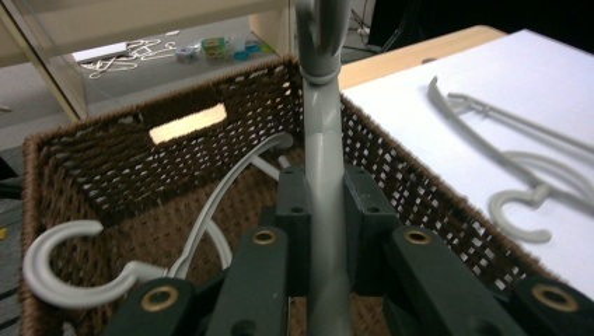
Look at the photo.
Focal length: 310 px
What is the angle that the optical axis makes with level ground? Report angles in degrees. 48
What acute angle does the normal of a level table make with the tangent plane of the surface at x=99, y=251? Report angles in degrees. 1
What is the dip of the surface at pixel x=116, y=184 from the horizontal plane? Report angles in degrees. 86
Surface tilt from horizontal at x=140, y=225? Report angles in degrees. 1
